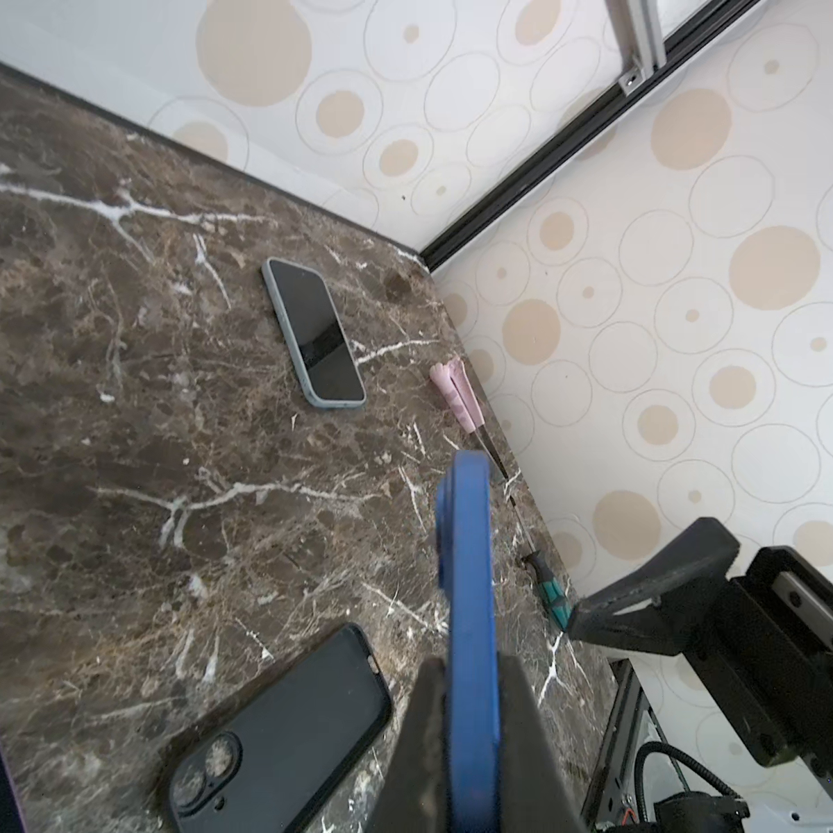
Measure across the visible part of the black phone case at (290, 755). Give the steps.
True size ≈ 7.5 cm
Edge pixels: (248, 704), (327, 799)
Apparent size = √((327 - 248)² + (799 - 704)²) = 124 px
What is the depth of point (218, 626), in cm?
28.0
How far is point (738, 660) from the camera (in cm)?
20.7
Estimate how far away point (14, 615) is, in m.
0.213
